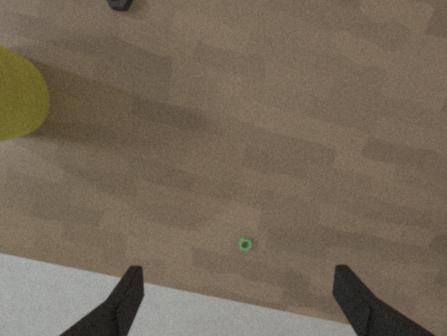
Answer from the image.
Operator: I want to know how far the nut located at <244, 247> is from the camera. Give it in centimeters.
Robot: 22
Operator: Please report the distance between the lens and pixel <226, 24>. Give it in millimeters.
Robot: 196
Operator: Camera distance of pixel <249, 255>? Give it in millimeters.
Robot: 229
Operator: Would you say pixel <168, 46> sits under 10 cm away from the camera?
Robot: No.
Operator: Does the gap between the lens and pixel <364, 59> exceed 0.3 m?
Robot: No.
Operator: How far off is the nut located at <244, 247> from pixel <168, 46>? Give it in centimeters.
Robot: 17
